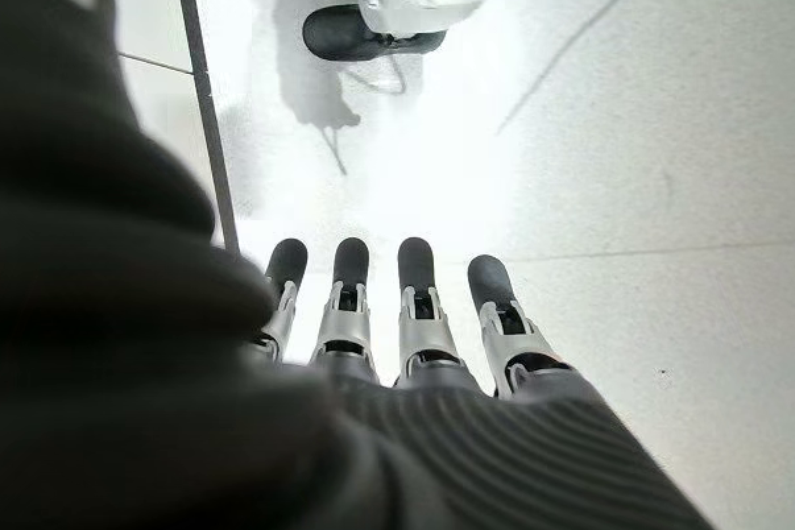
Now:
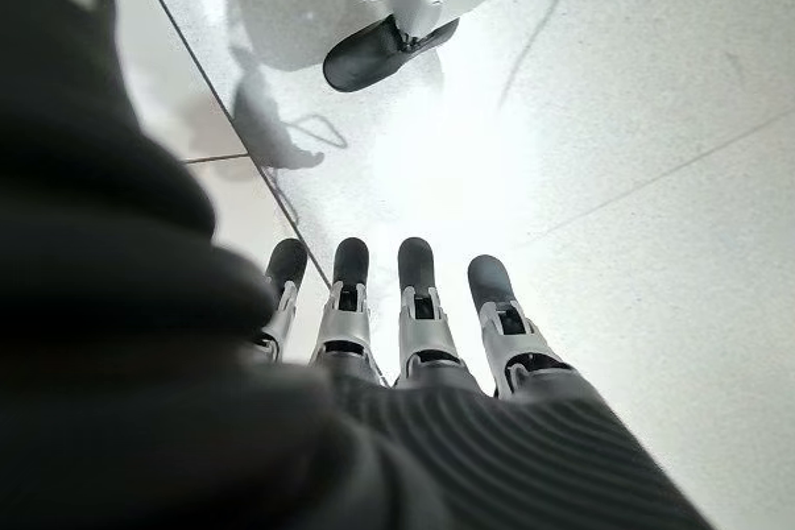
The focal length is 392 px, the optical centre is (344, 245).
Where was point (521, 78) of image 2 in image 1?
[480, 117]
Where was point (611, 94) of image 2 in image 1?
[550, 166]
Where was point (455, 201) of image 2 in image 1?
[380, 204]
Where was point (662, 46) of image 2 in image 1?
[612, 142]
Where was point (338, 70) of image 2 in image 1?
[316, 35]
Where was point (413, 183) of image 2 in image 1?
[349, 172]
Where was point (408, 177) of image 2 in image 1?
[346, 164]
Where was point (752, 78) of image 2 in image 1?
[678, 204]
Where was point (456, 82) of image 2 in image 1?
[422, 95]
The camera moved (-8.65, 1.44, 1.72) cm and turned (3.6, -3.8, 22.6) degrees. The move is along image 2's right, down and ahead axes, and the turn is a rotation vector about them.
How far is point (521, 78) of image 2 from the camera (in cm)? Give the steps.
Same point in image 1: (480, 117)
Lens distortion: small
Corrected for the turn = (480, 117) rotated by (-3.6, 3.8, -22.6) degrees = (450, 94)
Shift in x = 450 - 521 = -71 px
Pixels from centre = 450 - 344 = 106 px
Depth = (focal length · move right - pixels from centre · move ahead) / shift = (392 · (-8.65) - 106 · 1.72) / (-71) = (-3390.8 - 182.32) / (-71) = -3573.12 / (-71) = 50.3 cm
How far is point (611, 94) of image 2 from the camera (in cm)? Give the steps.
Same point in image 1: (550, 166)
Lens distortion: small
Corrected for the turn = (550, 166) rotated by (-3.6, 3.8, -22.6) degrees = (537, 109)
Shift in x = 537 - 611 = -74 px
Pixels from centre = 537 - 344 = 193 px
Depth = (focal length · move right - pixels from centre · move ahead) / shift = (392 · (-8.65) - 193 · 1.72) / (-74) = (-3390.8 - 331.96) / (-74) = -3722.76 / (-74) = 50.3 cm
